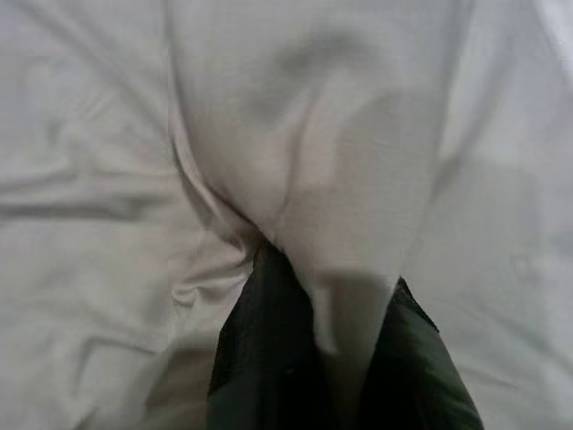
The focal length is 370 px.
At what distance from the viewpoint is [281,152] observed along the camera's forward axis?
72mm

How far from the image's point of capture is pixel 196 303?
105 mm

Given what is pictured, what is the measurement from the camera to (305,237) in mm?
65

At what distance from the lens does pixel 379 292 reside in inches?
2.41

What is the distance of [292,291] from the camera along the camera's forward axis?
0.209ft

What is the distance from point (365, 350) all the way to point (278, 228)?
0.081ft

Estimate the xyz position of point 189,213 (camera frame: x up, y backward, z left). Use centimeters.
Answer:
(0.1, -10.5, 2.8)

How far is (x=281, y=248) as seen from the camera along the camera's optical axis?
0.216 feet

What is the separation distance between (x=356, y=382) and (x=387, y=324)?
10mm

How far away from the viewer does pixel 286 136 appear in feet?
0.237

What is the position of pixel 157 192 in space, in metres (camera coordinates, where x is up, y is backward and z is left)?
(0.007, -0.108, 0.038)

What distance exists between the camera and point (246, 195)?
7.8 cm

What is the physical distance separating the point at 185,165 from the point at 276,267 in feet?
0.154

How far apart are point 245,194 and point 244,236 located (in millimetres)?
19

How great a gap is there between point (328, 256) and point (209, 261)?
0.049 metres

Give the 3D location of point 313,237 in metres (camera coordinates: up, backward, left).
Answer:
(-0.004, -0.064, -0.005)

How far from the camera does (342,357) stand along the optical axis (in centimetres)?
5.9
